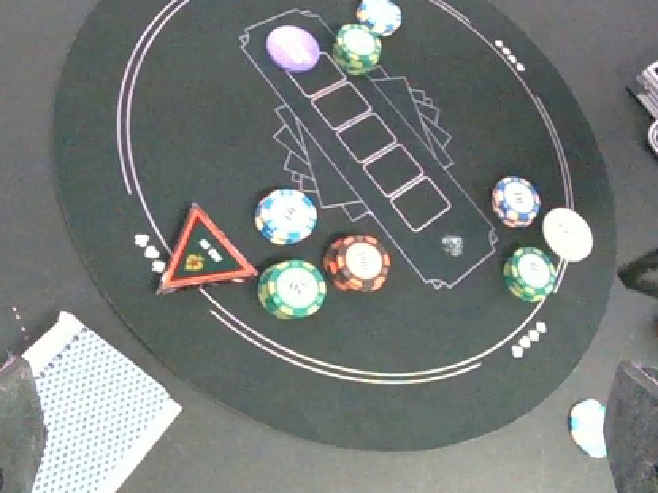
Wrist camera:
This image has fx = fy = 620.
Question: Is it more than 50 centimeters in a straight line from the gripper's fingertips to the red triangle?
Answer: no

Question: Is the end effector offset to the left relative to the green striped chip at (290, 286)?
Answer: no

